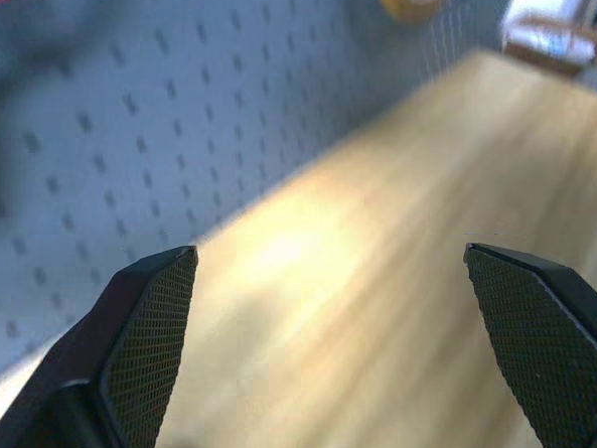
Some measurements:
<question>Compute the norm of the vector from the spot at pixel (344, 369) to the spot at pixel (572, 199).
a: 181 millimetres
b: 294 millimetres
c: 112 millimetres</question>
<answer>b</answer>
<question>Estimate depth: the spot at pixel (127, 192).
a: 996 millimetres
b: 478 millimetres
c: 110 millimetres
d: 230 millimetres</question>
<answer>d</answer>
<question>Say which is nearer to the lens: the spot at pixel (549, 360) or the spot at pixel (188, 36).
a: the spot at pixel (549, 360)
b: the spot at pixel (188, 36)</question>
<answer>a</answer>
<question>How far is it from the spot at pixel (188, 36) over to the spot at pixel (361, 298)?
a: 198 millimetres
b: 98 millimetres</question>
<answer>a</answer>
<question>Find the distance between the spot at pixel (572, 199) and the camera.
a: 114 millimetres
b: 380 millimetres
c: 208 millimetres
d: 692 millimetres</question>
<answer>b</answer>
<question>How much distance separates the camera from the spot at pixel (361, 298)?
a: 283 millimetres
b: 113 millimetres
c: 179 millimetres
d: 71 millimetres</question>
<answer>a</answer>
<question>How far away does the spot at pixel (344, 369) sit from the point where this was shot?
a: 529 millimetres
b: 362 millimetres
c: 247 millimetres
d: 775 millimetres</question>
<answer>c</answer>
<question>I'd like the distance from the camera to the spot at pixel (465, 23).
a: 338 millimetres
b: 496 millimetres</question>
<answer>b</answer>
